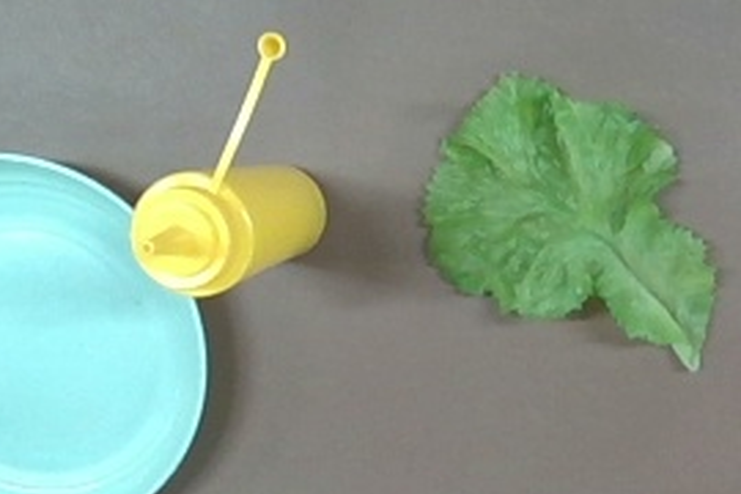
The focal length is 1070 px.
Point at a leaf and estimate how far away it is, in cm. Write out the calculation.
Pixel: (542, 215)
Edge pixels: (436, 169), (707, 252)
Size in pixels = √((707 - 436)² + (252 - 169)²) = 283 px
Actual size ≈ 14.2 cm
Distance = focal length × actual size / size in pixels = 1070 × 14.2 / 283 = 53.7 cm
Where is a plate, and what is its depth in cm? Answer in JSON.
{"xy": [17, 374], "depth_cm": 55.8}
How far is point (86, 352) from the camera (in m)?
0.554
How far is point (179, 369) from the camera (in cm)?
55.0
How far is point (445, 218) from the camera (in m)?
0.537
